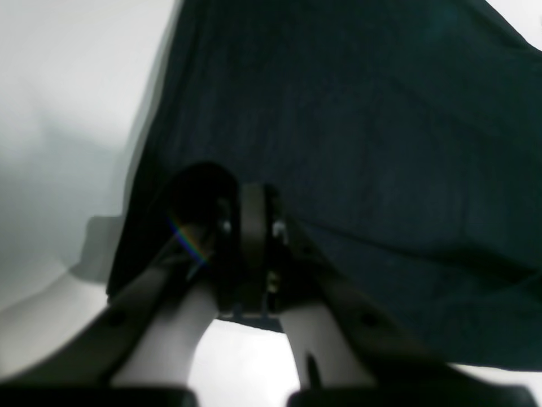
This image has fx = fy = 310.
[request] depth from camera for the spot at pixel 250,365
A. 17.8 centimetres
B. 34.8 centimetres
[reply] A
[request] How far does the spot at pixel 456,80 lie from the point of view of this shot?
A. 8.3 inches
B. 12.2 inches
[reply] B
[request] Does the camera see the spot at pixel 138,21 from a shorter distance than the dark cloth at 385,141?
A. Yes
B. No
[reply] A
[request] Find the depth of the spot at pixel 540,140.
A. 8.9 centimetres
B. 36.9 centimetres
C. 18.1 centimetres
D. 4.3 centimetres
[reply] B
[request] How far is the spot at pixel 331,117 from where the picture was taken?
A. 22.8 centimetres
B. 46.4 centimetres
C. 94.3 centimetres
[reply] A
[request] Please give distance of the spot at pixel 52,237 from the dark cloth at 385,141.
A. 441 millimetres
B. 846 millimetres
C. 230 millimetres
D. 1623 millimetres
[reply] C
